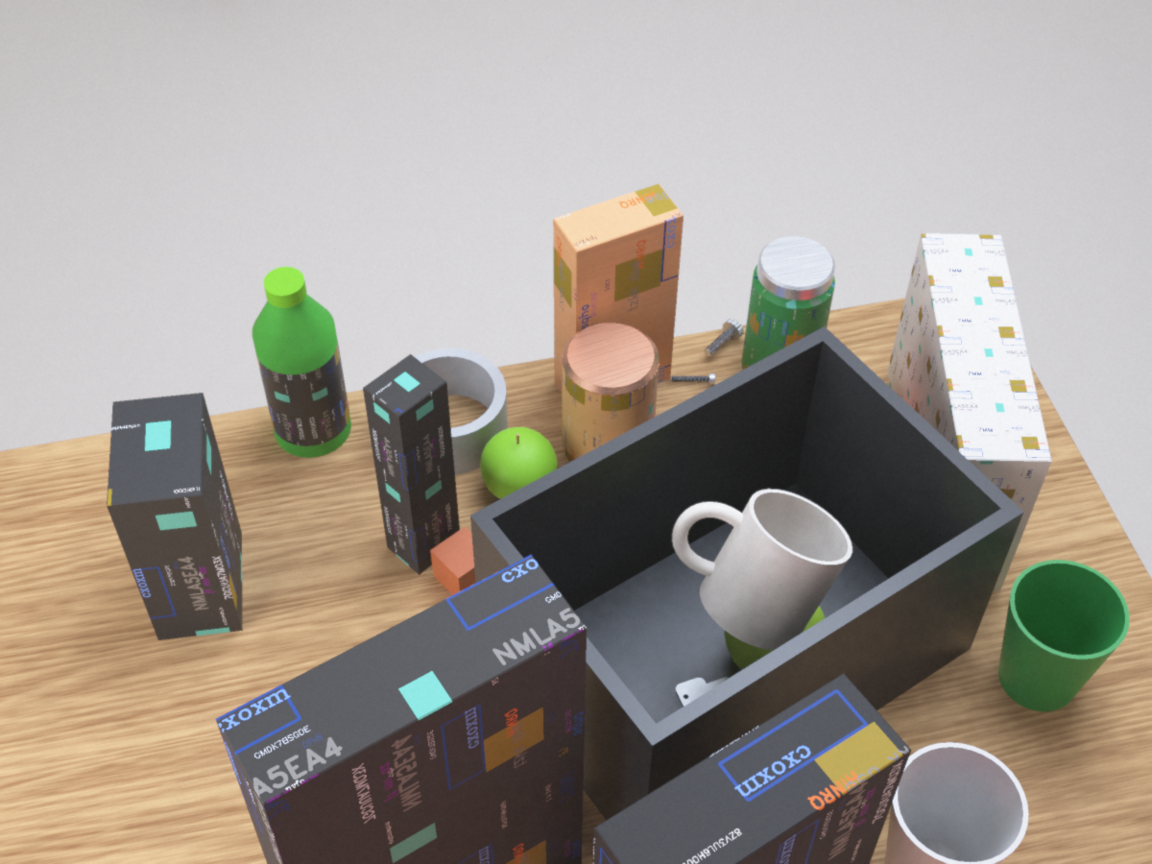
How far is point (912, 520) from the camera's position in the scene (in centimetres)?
110.3

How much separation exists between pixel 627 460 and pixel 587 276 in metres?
0.175

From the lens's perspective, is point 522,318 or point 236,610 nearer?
point 236,610

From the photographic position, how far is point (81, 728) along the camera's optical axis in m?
1.087

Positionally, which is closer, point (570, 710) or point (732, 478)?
point (570, 710)

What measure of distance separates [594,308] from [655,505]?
171mm

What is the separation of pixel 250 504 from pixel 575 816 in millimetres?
404

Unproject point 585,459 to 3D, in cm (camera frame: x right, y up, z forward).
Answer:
(0.6, -1.8, 102.7)

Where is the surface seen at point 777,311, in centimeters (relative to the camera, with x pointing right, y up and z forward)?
(15.9, 9.5, 121.2)

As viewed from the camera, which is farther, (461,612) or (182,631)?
(182,631)

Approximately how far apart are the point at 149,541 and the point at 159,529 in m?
0.016

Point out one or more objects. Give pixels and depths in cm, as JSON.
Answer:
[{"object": "box", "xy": [618, 270], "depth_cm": 116.6}]

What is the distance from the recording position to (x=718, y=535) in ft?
3.916

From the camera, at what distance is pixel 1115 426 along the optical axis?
2136 mm

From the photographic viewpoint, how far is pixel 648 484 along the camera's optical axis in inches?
42.79

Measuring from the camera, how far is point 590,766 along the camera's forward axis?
40.13 inches

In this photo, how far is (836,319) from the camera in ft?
4.412

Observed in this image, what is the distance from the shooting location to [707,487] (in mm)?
1142
